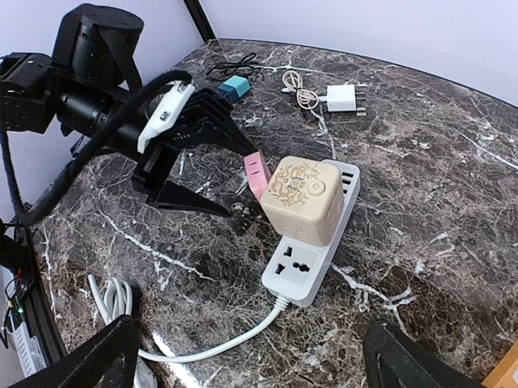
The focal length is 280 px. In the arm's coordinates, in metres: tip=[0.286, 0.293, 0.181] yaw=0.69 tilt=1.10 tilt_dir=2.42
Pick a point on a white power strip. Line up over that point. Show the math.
White power strip: at (294, 274)
Going straight down, the gripper lands at: (308, 354)
Error right in the image ~ -0.004 m
Error up in the image ~ 0.073 m
Image right, in the arm's axes = (cos(yaw), sin(yaw)) = (cos(0.69), sin(0.69)) = (0.771, 0.637)
Image up, in the arm's axes = (-sin(yaw), cos(yaw)) = (-0.637, 0.771)
Move = error right * image right + error up * image up = -0.004 * (0.771, 0.637) + 0.073 * (-0.637, 0.771) = (-0.050, 0.054) m
New position = tip + move = (0.286, 0.293) + (-0.050, 0.054) = (0.236, 0.347) m
Distance to move = sqrt((-0.050)**2 + 0.054**2) = 0.074 m
Lined up before moving (within 0.02 m)? 0.074 >= 0.02, so no
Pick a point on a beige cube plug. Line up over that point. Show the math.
Beige cube plug: at (303, 197)
Going straight down, the gripper lands at: (308, 354)
Error right in the image ~ 0.017 m
Error up in the image ~ 0.112 m
Image right, in the arm's axes = (cos(yaw), sin(yaw)) = (cos(0.69), sin(0.69)) = (0.771, 0.637)
Image up, in the arm's axes = (-sin(yaw), cos(yaw)) = (-0.637, 0.771)
Move = error right * image right + error up * image up = 0.017 * (0.771, 0.637) + 0.112 * (-0.637, 0.771) = (-0.058, 0.097) m
New position = tip + move = (0.286, 0.293) + (-0.058, 0.097) = (0.228, 0.390) m
Distance to move = sqrt((-0.058)**2 + 0.097**2) = 0.113 m
Lined up before moving (within 0.02 m)? 0.113 >= 0.02, so no
